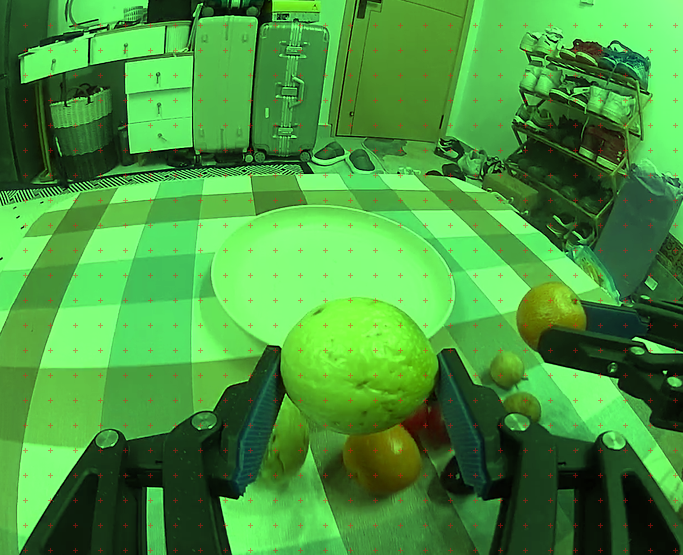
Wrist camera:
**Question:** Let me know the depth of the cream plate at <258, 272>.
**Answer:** 292 mm

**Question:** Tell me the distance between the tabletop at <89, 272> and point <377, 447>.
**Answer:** 293 mm

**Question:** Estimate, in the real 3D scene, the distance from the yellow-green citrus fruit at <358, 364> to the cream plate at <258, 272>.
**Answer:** 215 mm

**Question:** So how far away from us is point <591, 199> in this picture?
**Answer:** 1222 mm

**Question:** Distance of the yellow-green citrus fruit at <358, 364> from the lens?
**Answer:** 93 mm

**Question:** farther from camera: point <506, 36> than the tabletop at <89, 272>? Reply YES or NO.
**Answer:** YES

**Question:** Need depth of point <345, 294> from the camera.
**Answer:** 286 mm

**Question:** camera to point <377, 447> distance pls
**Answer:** 147 mm

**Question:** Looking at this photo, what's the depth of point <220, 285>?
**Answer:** 247 mm

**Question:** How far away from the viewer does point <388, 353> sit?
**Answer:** 96 mm

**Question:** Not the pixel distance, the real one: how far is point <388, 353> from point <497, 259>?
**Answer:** 323 mm

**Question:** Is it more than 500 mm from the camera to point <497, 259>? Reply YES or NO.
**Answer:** NO

